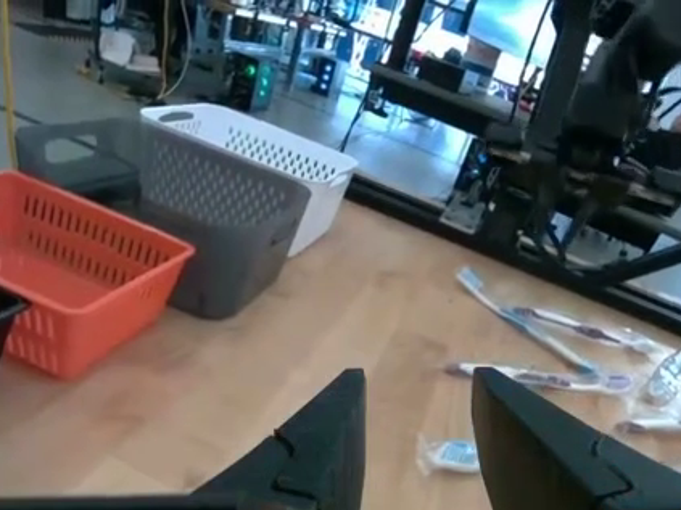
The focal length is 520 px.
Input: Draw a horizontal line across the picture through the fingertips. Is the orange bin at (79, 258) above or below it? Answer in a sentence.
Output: The orange bin at (79, 258) appears above the fingertips in the picture.
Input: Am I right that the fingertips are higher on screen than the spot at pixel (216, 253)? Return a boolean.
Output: False.
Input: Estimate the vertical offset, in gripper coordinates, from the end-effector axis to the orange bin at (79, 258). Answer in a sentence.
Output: The up/down offset of the orange bin at (79, 258) from the tool axis, in the gripper's own frame, is 45 mm down.
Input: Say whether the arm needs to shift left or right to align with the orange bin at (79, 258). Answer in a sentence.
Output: In the photo, the orange bin at (79, 258) is found to the left of the gripper.
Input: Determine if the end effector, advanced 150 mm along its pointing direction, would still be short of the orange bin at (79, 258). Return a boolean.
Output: True
